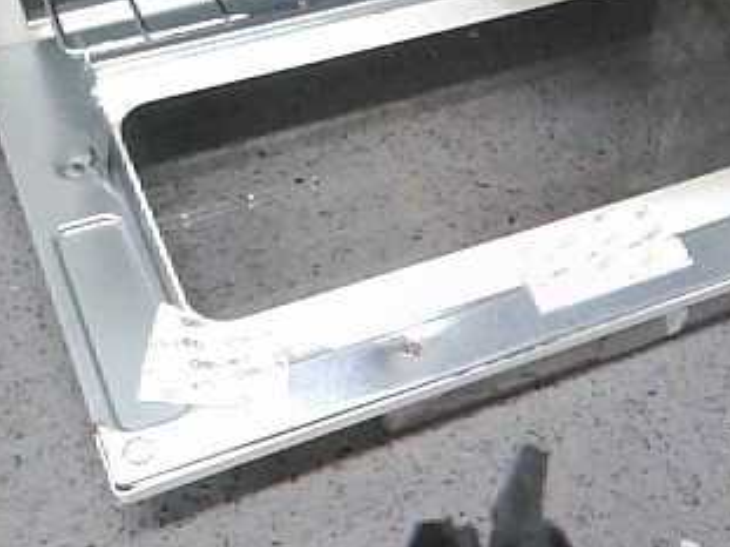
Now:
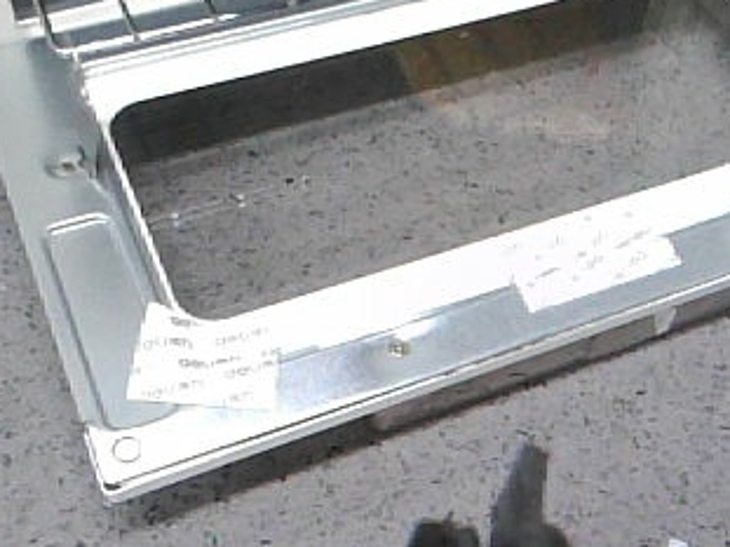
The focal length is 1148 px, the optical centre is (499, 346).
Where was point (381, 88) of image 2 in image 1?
[390, 88]
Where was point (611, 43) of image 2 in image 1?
[621, 42]
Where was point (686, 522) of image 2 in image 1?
[698, 523]
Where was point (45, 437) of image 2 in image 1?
[56, 438]
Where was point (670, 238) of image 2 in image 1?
[681, 238]
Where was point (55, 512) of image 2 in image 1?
[66, 514]
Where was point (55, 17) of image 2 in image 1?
[65, 17]
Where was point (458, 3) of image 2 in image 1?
[467, 3]
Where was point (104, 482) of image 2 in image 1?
[115, 483]
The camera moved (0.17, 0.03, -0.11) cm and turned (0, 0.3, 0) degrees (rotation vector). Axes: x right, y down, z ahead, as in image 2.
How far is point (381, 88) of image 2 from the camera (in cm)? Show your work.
Same point in image 1: (390, 88)
Lens distortion: small
With the camera's turn undone = (390, 88) rotated by (0, -0.3, 0) degrees = (384, 88)
Parallax in x = 384 − 381 = 3 px, too small to triangulate
Depth ≈ 42.5 cm
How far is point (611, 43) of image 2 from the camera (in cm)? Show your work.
Same point in image 1: (621, 42)
Lens distortion: small
With the camera's turn undone = (621, 42) rotated by (0, -0.3, 0) degrees = (615, 42)
Parallax in x = 615 − 611 = 4 px, too small to triangulate
Depth ≈ 44.8 cm
